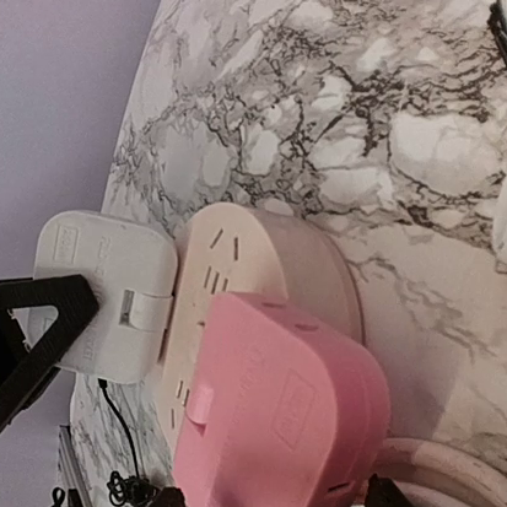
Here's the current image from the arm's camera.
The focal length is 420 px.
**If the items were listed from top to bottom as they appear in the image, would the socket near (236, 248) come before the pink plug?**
Yes.

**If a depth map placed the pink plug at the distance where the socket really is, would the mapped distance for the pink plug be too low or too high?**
Too high.

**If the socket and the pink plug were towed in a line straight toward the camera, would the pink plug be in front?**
Yes.

